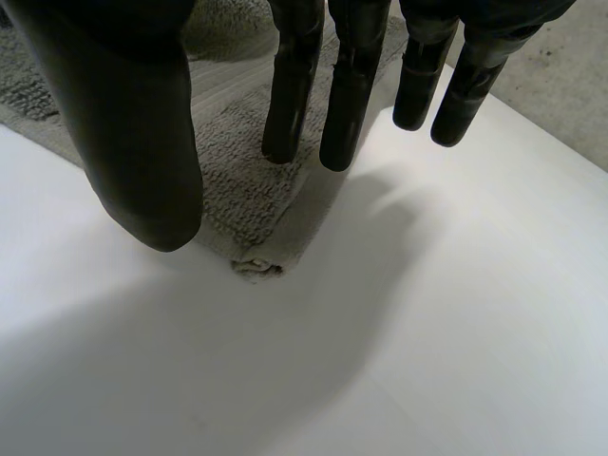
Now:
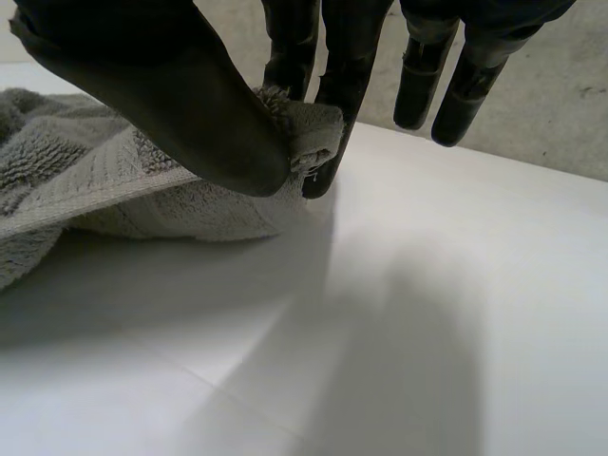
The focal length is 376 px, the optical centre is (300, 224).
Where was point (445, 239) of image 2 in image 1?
[521, 215]
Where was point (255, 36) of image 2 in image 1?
out of view
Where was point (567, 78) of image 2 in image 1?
out of view
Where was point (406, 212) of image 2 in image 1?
[486, 173]
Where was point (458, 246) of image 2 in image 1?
[533, 227]
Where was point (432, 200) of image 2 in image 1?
[514, 174]
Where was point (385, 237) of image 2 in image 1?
[461, 188]
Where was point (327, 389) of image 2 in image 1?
[375, 308]
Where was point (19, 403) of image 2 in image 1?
[54, 191]
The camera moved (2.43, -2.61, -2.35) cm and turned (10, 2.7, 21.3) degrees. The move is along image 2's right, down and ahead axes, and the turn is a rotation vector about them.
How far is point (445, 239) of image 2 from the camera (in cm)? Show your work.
Same point in image 1: (521, 215)
Lens distortion: small
Without the rotation = (521, 215) rotated by (-10, -2.7, -21.3) degrees = (491, 204)
Shift in x = 491 - 445 = 46 px
Pixels from centre = 491 - 300 = 191 px
Depth = (focal length × move right - pixels from centre × move ahead) / shift = (376 × 2.43 - 191 × (-2.35)) / 46 = (913.68 - (-448.85)) / 46 = 1362.53 / 46 = 29.6 cm
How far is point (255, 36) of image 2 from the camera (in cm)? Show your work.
Same point in image 1: out of view, so can't triangulate
Estimated depth ≈ 67.1 cm
